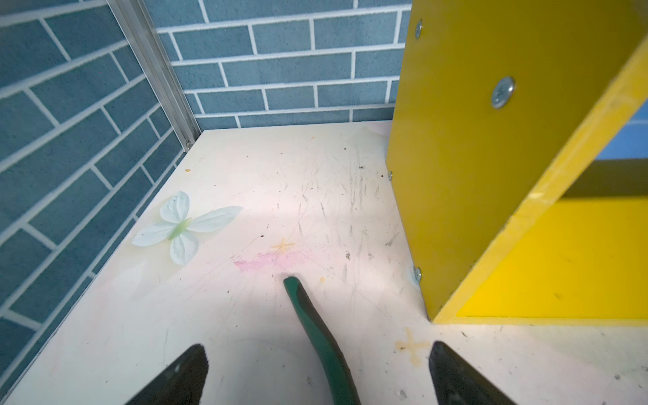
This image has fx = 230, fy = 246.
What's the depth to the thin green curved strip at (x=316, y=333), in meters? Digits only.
0.157
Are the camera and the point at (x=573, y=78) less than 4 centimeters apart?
no
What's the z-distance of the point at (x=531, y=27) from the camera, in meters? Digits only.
0.082
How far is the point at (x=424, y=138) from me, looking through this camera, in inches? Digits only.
6.9
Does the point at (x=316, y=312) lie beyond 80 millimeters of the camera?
yes
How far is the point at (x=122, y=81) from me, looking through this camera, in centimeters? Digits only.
32.5
